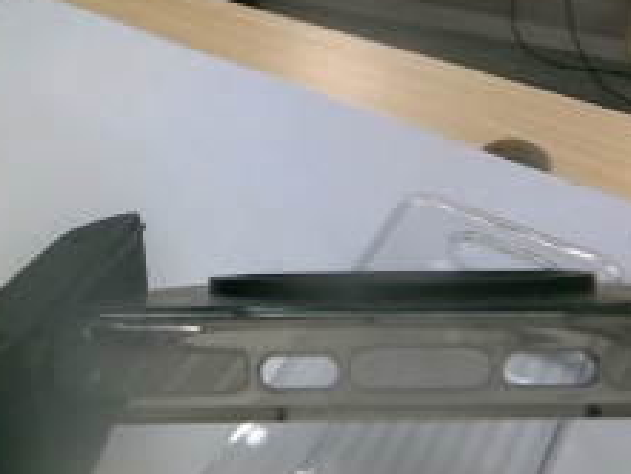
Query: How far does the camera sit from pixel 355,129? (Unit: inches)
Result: 16.8 inches
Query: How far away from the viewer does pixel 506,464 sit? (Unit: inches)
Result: 10.7 inches
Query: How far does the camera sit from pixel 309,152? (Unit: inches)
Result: 16.5 inches
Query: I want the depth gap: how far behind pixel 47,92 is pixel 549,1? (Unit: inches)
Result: 46.6 inches
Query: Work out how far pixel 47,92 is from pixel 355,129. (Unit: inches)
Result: 10.4 inches
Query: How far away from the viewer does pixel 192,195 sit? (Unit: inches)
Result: 16.1 inches
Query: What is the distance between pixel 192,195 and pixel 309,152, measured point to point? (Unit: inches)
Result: 3.2 inches
